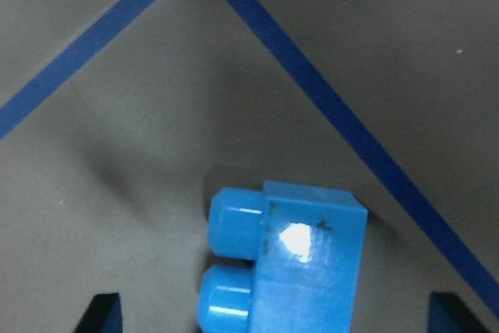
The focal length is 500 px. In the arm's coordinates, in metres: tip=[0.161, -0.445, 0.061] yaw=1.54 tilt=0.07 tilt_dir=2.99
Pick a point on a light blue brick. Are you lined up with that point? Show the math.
Light blue brick: pixel (284, 294)
Going straight down, the gripper lands at: (272, 275)
Gap right in the picture ≈ 0.004 m
Gap up in the picture ≈ -0.007 m
Picture right, in the arm's axes = (cos(yaw), sin(yaw)) = (cos(1.54), sin(1.54)) = (0.031, 1.000)
Picture up, in the arm's axes = (-sin(yaw), cos(yaw)) = (-1.000, 0.031)
Move = gap right * picture right + gap up * picture up = 0.004 * (0.031, 1.000) + (-0.007) * (-1.000, 0.031) = (0.007, 0.004) m
Goal = tip + move = (0.161, -0.445) + (0.007, 0.004) = (0.168, -0.441) m
Distance to move = sqrt(0.007^2 + 0.004^2) = 0.008 m
Lined up (within 0.02 m)? 0.008 < 0.02, so yes
